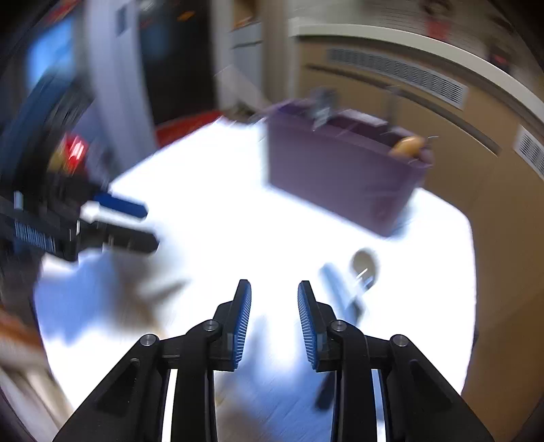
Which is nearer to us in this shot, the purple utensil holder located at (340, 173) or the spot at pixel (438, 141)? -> The purple utensil holder located at (340, 173).
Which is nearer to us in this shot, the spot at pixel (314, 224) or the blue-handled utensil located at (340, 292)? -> The blue-handled utensil located at (340, 292).
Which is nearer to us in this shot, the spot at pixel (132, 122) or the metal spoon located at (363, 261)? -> The metal spoon located at (363, 261).
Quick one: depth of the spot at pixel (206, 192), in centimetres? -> 27.2 cm.
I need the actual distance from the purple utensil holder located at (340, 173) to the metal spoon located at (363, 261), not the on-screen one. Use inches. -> 3.7 in.
